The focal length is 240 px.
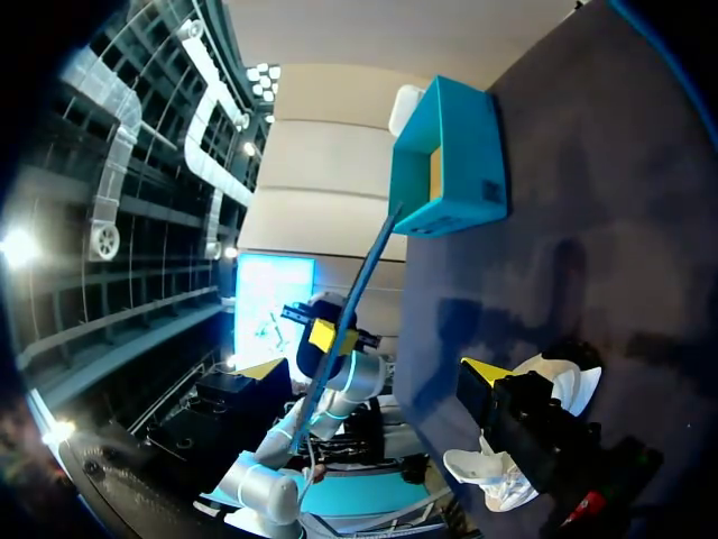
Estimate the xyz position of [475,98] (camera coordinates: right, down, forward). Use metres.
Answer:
(0.209, -0.372, 0.358)

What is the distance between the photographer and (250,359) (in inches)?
65.75

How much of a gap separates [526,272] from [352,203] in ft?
6.485

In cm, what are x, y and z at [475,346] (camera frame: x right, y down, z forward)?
(20.9, 14.7, 44.9)

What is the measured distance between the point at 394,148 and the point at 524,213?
1.673 feet

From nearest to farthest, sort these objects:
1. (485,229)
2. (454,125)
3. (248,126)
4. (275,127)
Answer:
(454,125) < (485,229) < (275,127) < (248,126)

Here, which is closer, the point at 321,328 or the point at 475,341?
the point at 321,328

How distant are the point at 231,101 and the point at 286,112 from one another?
3.530 metres

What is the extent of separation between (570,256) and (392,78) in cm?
191.1

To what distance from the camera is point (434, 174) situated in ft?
2.265

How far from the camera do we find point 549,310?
0.272 metres

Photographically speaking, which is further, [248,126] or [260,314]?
[248,126]

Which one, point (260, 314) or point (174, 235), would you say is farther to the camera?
point (174, 235)

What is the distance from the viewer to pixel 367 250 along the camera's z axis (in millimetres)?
2014

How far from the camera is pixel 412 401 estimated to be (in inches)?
29.36

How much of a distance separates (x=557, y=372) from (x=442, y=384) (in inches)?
17.00

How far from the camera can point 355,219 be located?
6.824ft

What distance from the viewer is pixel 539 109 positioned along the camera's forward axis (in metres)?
0.253

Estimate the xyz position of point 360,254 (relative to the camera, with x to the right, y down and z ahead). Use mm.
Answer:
(-121, -183, 1988)

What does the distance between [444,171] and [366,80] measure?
1.806 meters

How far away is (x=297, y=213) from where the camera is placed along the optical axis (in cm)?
197.3

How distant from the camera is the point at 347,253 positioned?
1964 mm

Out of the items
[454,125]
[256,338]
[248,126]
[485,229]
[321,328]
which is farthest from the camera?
[248,126]
